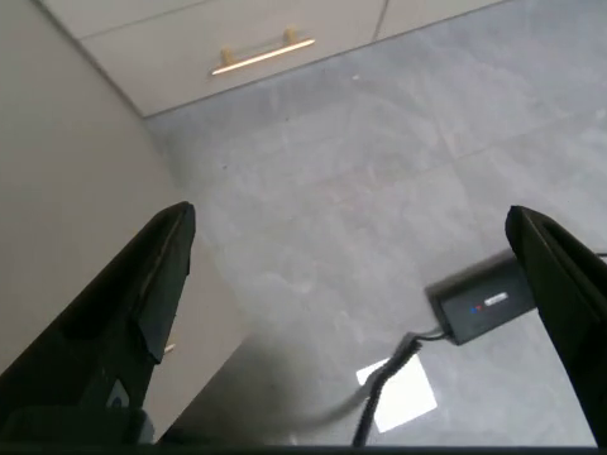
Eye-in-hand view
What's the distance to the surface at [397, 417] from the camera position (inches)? 29.2 in
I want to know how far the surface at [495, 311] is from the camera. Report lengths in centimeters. 73.8 cm
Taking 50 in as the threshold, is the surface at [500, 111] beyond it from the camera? no
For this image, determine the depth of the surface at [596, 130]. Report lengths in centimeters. 81.6 cm
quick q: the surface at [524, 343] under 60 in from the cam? yes
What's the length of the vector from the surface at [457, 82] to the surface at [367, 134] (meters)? 0.219 m
